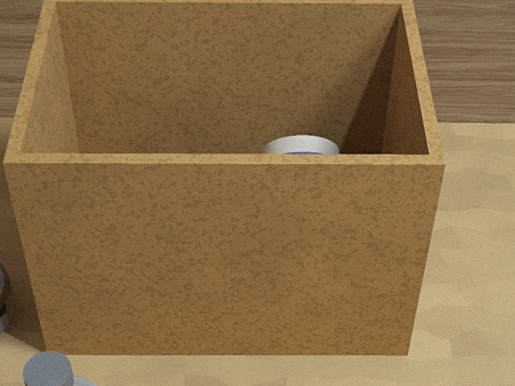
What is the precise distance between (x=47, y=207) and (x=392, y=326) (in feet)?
0.96

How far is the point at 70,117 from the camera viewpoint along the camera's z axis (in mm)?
882

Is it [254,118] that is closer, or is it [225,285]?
[225,285]

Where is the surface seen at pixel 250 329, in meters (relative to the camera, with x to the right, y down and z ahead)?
(-0.006, 0.110, 0.810)

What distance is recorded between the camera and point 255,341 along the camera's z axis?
32.36 inches

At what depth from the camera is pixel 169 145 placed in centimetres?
92.4

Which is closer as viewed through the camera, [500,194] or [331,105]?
[331,105]

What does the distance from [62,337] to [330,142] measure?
277 millimetres

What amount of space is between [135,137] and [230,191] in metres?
0.24

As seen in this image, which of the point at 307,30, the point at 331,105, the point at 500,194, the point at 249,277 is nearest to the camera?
the point at 249,277

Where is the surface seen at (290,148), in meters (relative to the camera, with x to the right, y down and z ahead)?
(0.028, -0.038, 0.848)

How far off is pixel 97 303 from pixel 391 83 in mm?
313

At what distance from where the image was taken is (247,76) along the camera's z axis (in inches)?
34.18

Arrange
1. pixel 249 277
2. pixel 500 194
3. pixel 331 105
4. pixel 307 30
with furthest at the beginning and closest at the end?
pixel 500 194 > pixel 331 105 > pixel 307 30 > pixel 249 277

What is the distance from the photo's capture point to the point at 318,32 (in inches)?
32.89

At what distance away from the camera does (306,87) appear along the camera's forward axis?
87.7 centimetres

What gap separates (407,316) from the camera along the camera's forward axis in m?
0.80

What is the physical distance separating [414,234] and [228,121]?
0.794 feet

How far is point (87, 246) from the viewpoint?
73.8 centimetres

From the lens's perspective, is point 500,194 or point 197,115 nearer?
point 197,115

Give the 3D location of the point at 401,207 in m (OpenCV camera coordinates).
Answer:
(0.102, 0.010, 0.711)

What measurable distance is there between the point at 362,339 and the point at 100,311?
0.21 metres

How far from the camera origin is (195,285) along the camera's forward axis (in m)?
0.77
